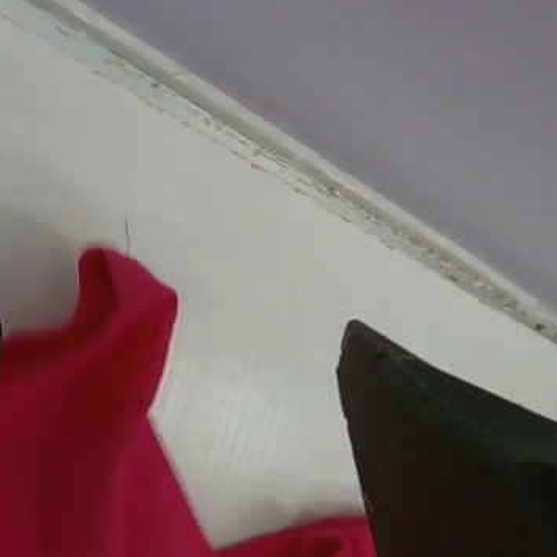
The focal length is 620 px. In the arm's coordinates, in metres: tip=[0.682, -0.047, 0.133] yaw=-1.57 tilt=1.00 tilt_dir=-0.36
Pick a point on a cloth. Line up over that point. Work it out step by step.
Cloth: pixel (81, 535)
Going straight down, the gripper lands at: (70, 315)
Offset right in the picture ≈ 0.001 m
Offset up in the picture ≈ -0.074 m
Picture right, in the arm's axes = (cos(yaw), sin(yaw)) = (cos(-1.57), sin(-1.57)) = (0.001, -1.000)
Picture up, in the arm's axes = (-sin(yaw), cos(yaw)) = (1.000, 0.001)
Move = offset right · picture right + offset up · picture up = 0.001 · (0.001, -1.000) + (-0.074) · (1.000, 0.001) = (-0.074, -0.001) m
Goal = tip + move = (0.682, -0.047) + (-0.074, -0.001) = (0.608, -0.048) m
Distance to move = √((-0.074)² + (-0.001)²) = 0.074 m
Lined up already (within 0.02 m)? 0.074 ≥ 0.02, so no
